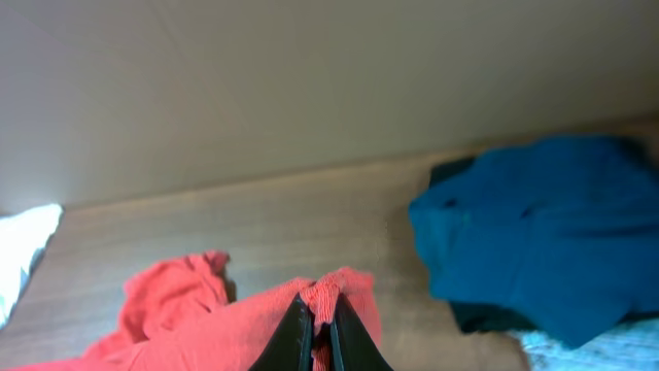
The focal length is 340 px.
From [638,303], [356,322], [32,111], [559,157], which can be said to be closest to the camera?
[356,322]

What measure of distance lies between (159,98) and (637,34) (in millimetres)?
595

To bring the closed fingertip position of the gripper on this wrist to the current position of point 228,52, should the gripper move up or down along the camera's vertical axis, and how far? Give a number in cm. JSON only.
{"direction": "up", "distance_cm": 18.9}

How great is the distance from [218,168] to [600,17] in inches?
22.46

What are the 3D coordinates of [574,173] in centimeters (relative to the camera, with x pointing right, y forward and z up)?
(29.6, 39.5, 1.3)

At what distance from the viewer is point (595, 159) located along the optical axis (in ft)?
1.327

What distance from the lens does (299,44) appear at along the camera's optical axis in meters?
0.382

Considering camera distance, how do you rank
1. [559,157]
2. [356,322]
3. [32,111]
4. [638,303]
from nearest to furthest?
[356,322] < [638,303] < [559,157] < [32,111]

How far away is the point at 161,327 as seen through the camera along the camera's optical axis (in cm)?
49.8

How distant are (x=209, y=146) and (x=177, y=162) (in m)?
0.079

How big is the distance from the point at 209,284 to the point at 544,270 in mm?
445

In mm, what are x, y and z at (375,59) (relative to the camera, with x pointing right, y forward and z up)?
(59, 404, 152)

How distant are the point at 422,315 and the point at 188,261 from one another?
376 millimetres

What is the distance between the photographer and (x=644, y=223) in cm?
35.2

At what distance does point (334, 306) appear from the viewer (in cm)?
8.0

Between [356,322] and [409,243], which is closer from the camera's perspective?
[356,322]

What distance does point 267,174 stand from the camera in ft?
2.038

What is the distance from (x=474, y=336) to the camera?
16.37 inches

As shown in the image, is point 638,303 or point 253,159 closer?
point 638,303

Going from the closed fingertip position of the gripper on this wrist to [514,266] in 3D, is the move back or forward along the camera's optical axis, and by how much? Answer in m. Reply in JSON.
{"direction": "forward", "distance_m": 0.262}

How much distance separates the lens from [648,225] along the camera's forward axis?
1.147 ft

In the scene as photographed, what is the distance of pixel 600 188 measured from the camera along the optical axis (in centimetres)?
38.6

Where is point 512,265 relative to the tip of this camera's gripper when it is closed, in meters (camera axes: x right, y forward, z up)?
(0.201, 0.263, -0.052)

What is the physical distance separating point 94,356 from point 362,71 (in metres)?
0.573

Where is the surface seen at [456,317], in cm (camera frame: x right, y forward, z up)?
(14.8, 37.6, -15.1)

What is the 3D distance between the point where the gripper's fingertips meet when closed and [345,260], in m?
0.420

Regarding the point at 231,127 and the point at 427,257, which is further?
the point at 231,127
